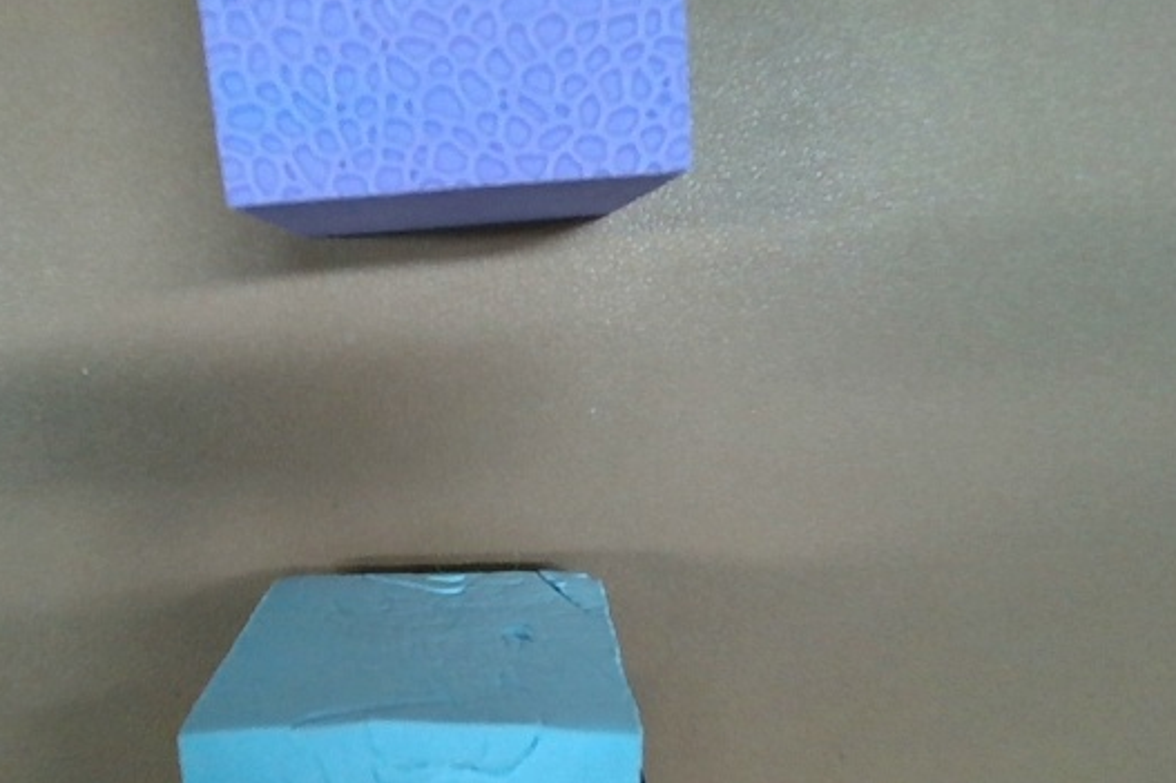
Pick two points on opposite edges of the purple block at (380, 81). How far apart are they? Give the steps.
Real size ≈ 5.5 cm
Edges: (208, 81), (690, 81)
Size in the image = 690 - 208 = 482 px
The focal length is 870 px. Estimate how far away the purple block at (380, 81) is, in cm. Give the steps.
Depth = focal length × real size / size in the image = 870 × 5.5 / 482 = 9.9 cm
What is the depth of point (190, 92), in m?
0.15
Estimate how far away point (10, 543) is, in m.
0.17
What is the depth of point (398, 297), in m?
0.16
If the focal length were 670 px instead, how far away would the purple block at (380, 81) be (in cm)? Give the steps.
Depth = focal length × real size / size in the image = 670 × 5.5 / 482 = 7.6 cm
